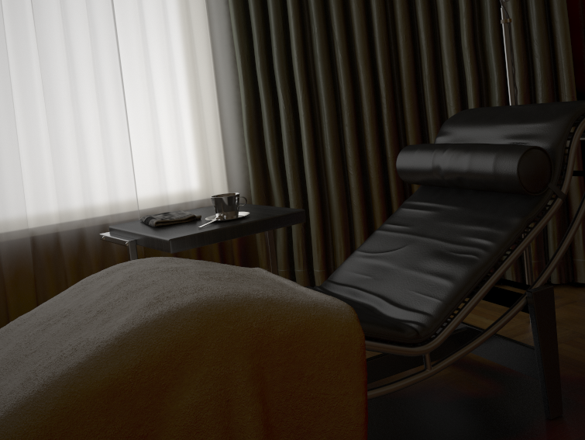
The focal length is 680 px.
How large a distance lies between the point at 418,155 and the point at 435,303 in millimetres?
582

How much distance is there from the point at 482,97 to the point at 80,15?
1.79 m

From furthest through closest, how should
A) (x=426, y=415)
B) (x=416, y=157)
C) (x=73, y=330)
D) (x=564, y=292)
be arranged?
(x=564, y=292), (x=416, y=157), (x=426, y=415), (x=73, y=330)

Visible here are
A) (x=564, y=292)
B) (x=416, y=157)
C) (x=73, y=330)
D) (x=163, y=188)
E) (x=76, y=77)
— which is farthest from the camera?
(x=163, y=188)

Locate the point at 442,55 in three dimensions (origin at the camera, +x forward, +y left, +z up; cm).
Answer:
(292, -66, 72)

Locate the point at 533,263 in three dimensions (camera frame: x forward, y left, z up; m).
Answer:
(2.86, -1.01, -0.18)

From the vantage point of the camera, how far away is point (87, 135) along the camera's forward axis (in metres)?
3.02

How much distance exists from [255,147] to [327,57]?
555 millimetres

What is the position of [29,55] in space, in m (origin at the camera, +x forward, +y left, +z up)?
(2.88, 1.11, 0.69)

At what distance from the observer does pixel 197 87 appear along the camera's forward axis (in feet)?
10.4

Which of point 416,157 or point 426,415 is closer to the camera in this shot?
point 426,415

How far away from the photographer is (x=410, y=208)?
2165 mm

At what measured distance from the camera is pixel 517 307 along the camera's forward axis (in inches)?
68.6

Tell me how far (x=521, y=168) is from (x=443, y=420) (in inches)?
27.5

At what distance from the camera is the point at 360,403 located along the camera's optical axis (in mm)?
1499

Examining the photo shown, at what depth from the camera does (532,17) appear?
2.71 m

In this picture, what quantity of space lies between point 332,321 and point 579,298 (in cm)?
159

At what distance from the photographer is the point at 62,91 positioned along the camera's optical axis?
2.96 meters

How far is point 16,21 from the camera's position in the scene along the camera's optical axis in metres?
2.84

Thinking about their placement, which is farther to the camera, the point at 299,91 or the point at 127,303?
the point at 299,91

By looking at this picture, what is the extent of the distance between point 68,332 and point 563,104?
55.1 inches

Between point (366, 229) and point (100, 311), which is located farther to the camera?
point (366, 229)

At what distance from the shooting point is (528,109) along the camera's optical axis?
197 centimetres
